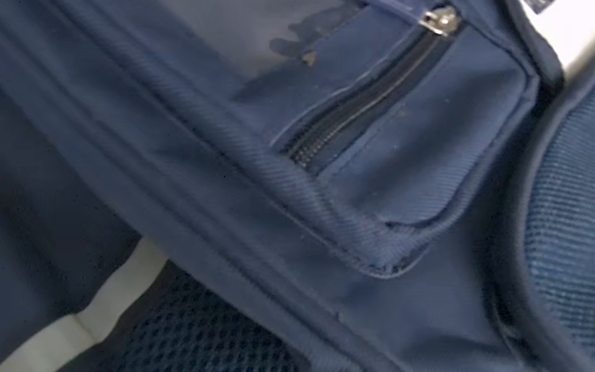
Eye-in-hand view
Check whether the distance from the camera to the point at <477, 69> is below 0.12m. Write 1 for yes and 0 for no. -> 0
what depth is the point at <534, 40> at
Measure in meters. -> 0.175m
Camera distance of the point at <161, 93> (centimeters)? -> 12.9cm
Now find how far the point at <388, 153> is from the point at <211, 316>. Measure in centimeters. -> 6.1cm
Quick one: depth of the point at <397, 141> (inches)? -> 5.4in
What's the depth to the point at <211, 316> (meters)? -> 0.120m
